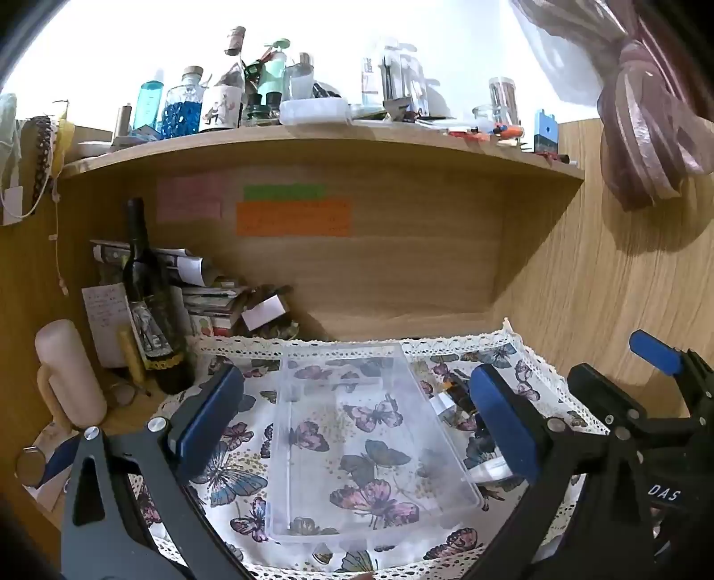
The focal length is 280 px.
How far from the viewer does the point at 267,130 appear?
22.2cm

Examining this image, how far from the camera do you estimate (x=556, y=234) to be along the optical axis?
0.34 metres

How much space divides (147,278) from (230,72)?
28.2 centimetres

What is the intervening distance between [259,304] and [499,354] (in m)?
0.44

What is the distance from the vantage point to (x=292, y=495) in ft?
0.69

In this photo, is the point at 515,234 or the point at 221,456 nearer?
the point at 221,456

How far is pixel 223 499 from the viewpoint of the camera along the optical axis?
18.9cm

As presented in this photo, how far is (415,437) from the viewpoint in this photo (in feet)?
0.97

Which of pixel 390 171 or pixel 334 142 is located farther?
pixel 390 171

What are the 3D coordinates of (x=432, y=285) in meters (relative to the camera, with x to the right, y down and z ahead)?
(0.150, -0.008, 0.530)

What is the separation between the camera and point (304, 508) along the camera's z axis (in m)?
0.20

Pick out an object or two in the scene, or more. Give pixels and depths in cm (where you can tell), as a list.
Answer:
- shelf (312, 138): 23.1 cm
- pink cylinder (67, 370)
- clear plastic bin (357, 446)
- dark wine bottle (147, 304): 28.5 cm
- butterfly-print cloth (232, 481): 21.2 cm

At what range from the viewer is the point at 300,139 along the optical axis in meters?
0.23

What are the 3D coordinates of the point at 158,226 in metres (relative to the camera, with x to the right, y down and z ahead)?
(-0.382, -0.122, 0.419)

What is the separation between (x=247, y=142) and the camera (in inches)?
9.21

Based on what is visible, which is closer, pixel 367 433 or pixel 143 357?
pixel 367 433

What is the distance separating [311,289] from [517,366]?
0.41 metres

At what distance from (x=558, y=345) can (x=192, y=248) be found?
0.66 metres
